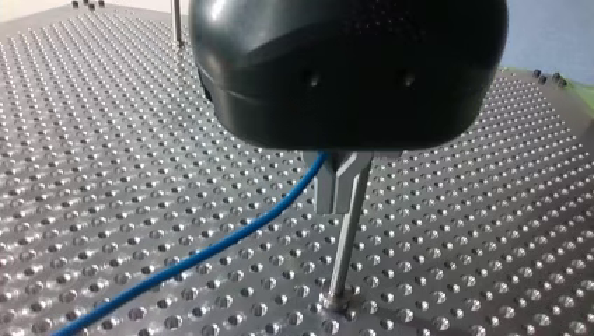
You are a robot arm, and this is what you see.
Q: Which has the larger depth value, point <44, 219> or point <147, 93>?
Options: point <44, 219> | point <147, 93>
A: point <147, 93>
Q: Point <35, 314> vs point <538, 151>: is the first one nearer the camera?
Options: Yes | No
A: Yes
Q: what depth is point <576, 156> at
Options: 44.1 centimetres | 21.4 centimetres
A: 44.1 centimetres
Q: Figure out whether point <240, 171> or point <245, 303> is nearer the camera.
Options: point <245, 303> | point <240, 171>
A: point <245, 303>
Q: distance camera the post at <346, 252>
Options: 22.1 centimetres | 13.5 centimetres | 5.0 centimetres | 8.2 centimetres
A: 22.1 centimetres
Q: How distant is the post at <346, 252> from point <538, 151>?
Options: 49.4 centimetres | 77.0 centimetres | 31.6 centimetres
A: 31.6 centimetres
